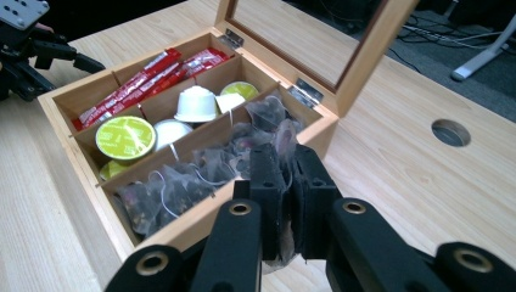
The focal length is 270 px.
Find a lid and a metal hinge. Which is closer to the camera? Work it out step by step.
Lid: at (125, 134), depth ≈ 25.9 cm
Metal hinge: at (306, 94), depth ≈ 29.0 cm
Compare the depths: 25.9 < 29.0
Closer: lid
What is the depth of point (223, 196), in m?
0.216
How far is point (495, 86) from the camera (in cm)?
138.8
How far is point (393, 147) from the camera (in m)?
0.341
